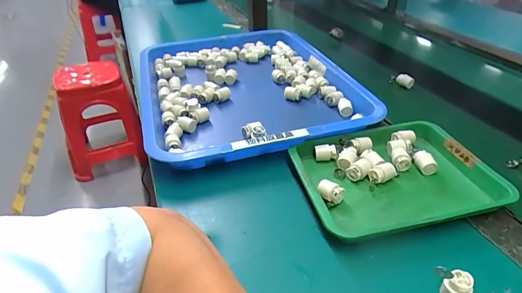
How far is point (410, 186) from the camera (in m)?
0.385
